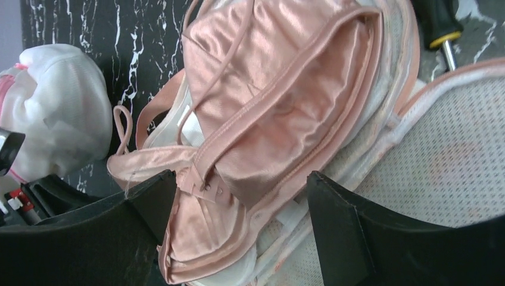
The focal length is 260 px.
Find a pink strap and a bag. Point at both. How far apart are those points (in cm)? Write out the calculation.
Pink strap: pixel (227, 135), depth ≈ 17.4 cm
Bag: pixel (55, 104), depth ≈ 27.5 cm
Offset across the image ≈ 19.9 cm
Depth offset = 27.5 − 17.4 = 10.1 cm
Straight-line distance = √(offset across the image² + depth offset²) = √(19.9² + 10.1²) = 22.3 cm
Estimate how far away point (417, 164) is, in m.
0.163
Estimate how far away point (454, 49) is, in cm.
14.9
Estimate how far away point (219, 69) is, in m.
0.190
